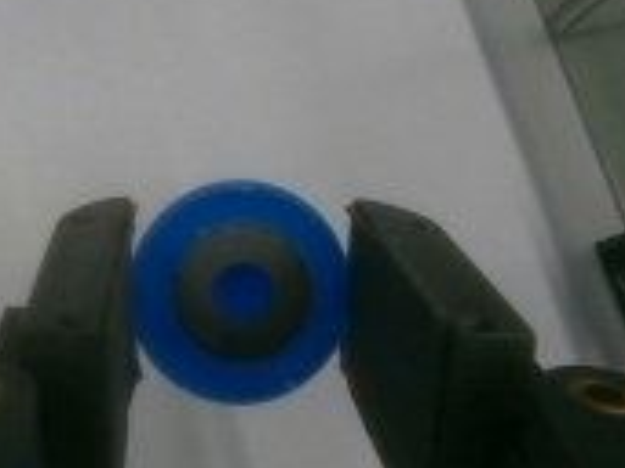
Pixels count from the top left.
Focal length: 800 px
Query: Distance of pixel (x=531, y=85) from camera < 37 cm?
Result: yes
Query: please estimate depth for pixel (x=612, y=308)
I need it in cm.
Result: 17.3 cm
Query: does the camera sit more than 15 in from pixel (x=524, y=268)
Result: no
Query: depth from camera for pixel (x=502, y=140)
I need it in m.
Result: 0.174 m
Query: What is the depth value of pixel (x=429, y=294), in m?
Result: 0.075 m
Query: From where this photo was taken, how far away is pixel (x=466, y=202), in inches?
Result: 6.6 in
